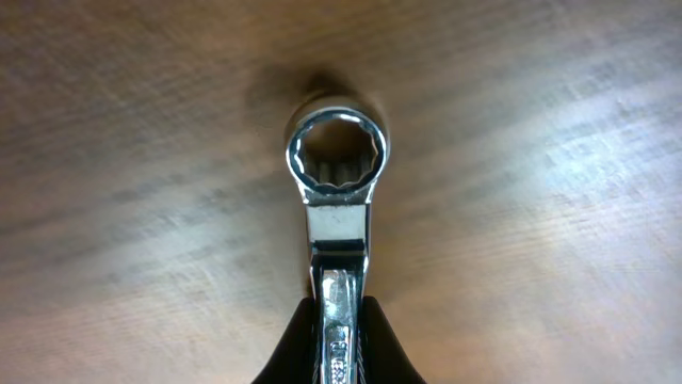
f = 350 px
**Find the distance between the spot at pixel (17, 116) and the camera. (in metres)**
About 0.07m

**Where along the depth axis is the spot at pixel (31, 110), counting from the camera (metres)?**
About 0.07m

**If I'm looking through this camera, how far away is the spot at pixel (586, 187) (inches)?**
About 3in

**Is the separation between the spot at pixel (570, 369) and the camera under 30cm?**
Yes

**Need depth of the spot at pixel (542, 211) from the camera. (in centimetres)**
About 8cm

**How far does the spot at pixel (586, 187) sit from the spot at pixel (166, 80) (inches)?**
About 4in

